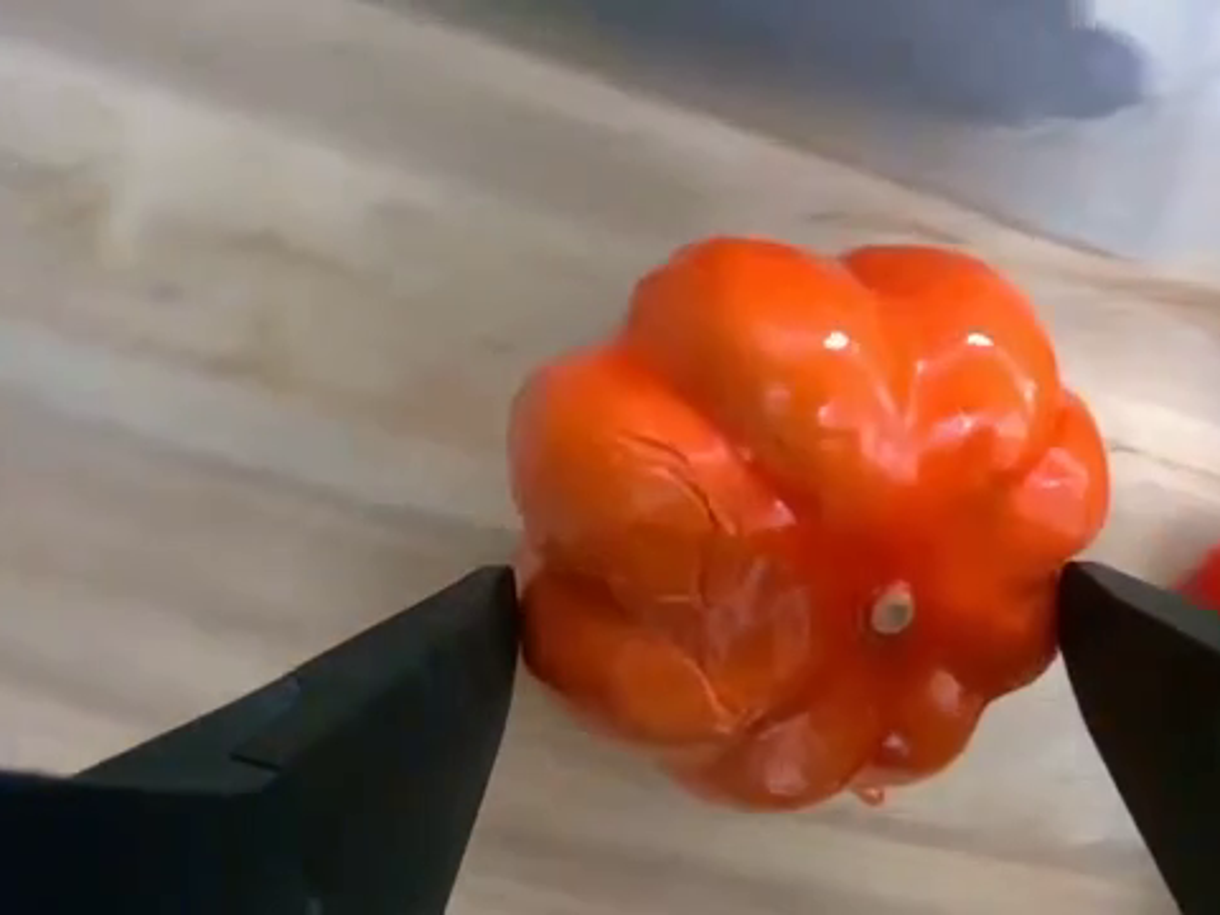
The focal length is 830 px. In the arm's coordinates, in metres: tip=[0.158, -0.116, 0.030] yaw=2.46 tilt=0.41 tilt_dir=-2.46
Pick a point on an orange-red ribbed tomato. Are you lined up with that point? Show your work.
Orange-red ribbed tomato: at (814, 484)
Where the gripper would land: (804, 599)
Error right in the image: about -0.003 m
Error up in the image: about 0.015 m
Image right, in the arm's axes = (cos(yaw), sin(yaw)) = (cos(2.46), sin(2.46)) = (-0.777, 0.630)
Image up, in the arm's axes = (-sin(yaw), cos(yaw)) = (-0.630, -0.777)
Move = error right * image right + error up * image up = -0.003 * (-0.777, 0.630) + 0.015 * (-0.630, -0.777) = (-0.007, -0.014) m
New position = tip + move = (0.158, -0.116) + (-0.007, -0.014) = (0.151, -0.130) m
Length of the move = sqrt((-0.007)^2 + (-0.014)^2) = 0.016 m
Lined up (within 0.02 m)? 0.016 < 0.02, so yes
